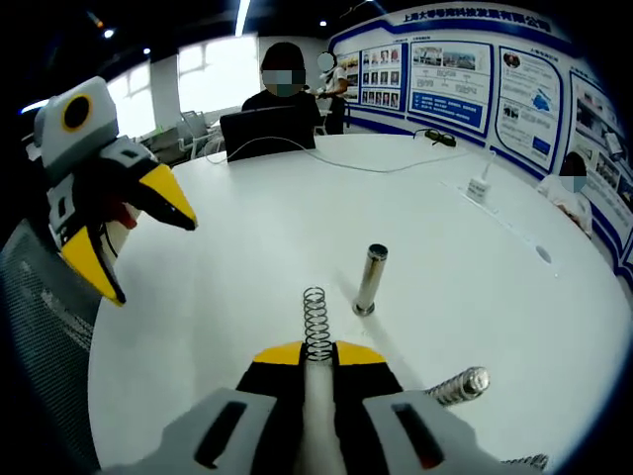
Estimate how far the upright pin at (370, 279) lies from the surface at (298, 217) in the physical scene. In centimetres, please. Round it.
I get 15 cm.
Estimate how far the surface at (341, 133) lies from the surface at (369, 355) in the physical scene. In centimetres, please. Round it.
I get 241 cm.
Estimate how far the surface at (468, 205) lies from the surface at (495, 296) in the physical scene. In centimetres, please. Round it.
I get 20 cm.
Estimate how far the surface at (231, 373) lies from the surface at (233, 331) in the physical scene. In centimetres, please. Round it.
I get 3 cm.
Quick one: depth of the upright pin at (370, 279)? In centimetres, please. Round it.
Somewhere near 12 cm.
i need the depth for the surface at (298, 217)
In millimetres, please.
The camera is 247 mm from the surface at (298, 217).
